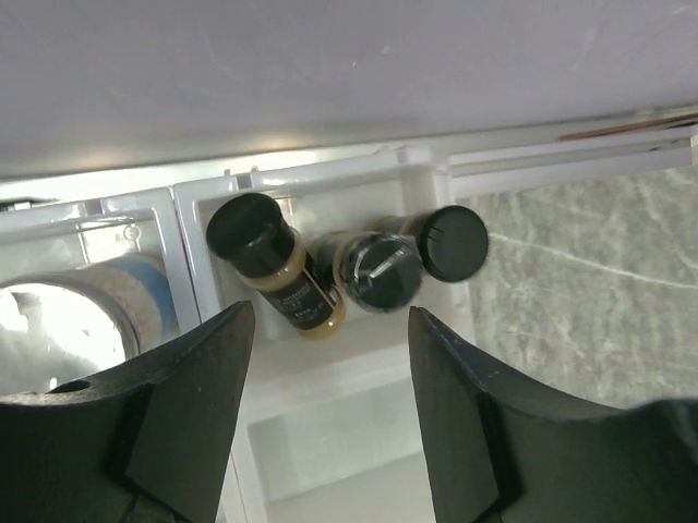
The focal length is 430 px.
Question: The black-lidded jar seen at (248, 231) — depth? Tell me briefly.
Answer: The range from the camera to the black-lidded jar seen at (248, 231) is 19.9 cm.

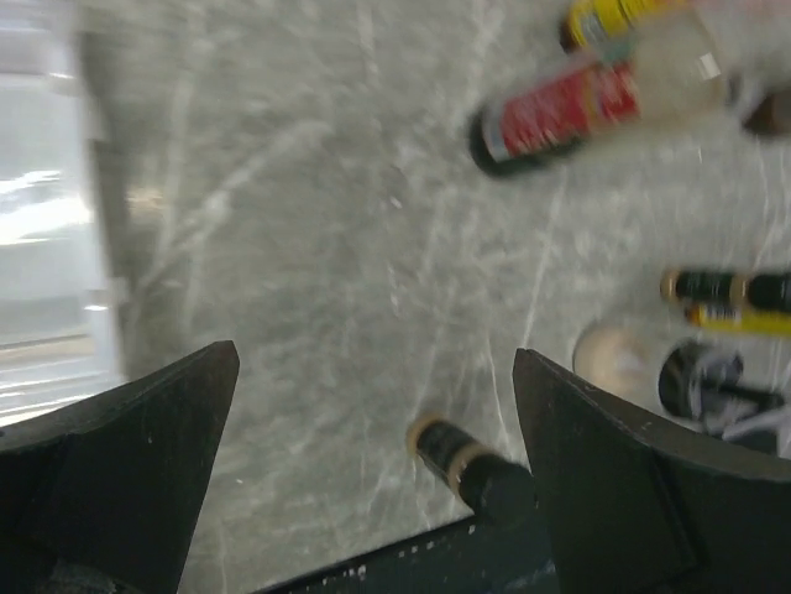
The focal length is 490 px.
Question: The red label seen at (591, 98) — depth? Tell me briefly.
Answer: The range from the camera to the red label seen at (591, 98) is 25.1 cm.

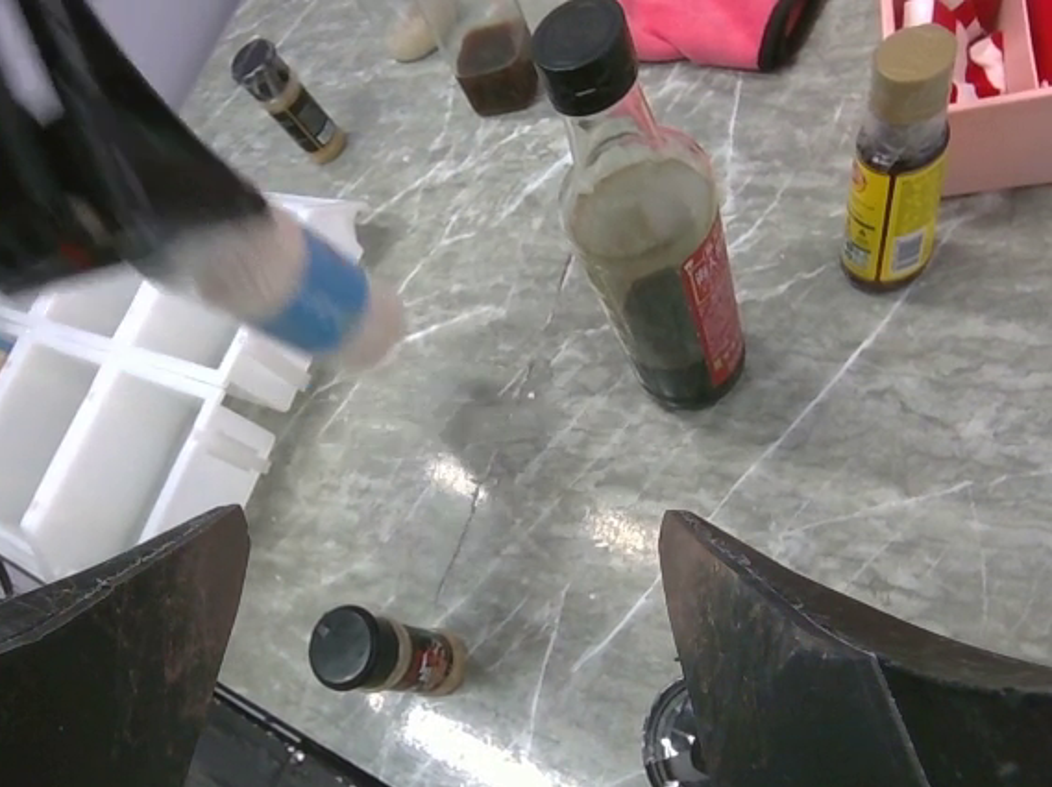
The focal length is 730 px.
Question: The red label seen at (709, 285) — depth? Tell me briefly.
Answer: The range from the camera to the red label seen at (709, 285) is 31.9 cm.

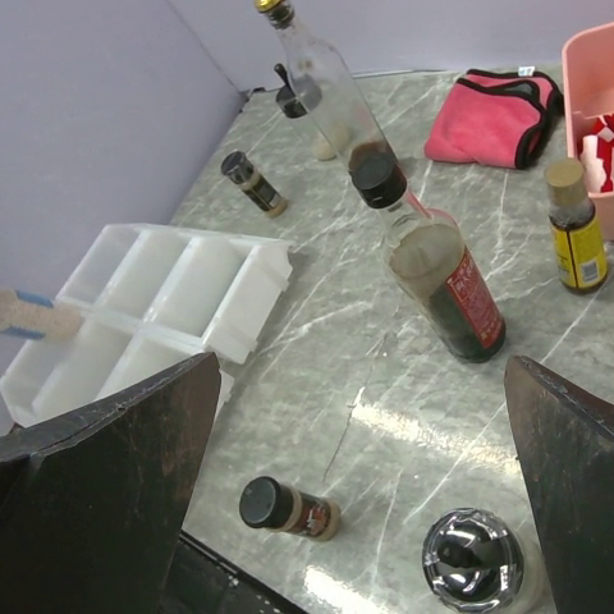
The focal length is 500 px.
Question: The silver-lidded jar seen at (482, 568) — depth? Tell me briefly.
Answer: The range from the camera to the silver-lidded jar seen at (482, 568) is 30.6 cm.

